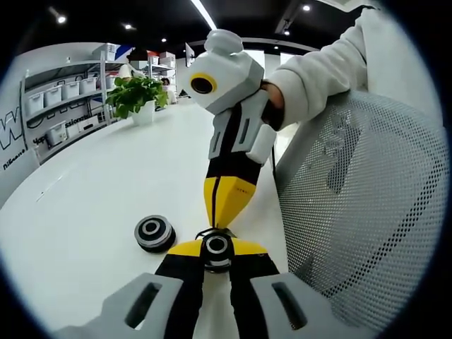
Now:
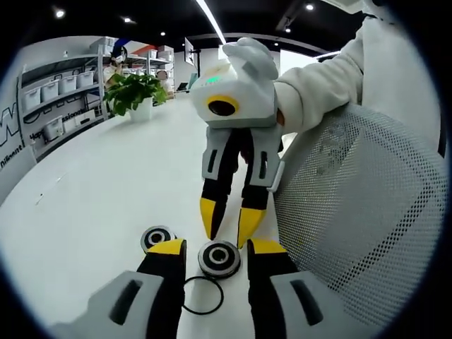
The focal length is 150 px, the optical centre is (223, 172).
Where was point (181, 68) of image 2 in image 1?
[182, 74]
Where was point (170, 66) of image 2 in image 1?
[172, 72]
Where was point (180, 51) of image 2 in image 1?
[181, 57]
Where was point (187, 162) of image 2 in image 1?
[188, 158]
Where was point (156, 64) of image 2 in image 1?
[158, 71]
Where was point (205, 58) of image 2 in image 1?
hidden
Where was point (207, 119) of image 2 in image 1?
[204, 104]
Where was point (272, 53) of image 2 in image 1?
[272, 56]
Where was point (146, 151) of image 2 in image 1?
[147, 150]
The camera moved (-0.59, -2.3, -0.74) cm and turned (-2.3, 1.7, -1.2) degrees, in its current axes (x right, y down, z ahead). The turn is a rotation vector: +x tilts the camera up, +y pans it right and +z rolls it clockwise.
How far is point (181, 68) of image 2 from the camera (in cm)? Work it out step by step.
Match in image 1: (182, 74)
Lens distortion: too large to triangulate
Depth by eye ≈ 433.0 cm
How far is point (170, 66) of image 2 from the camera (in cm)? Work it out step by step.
Match in image 1: (172, 72)
Lens distortion: too large to triangulate
Depth by eye ≈ 346.2 cm
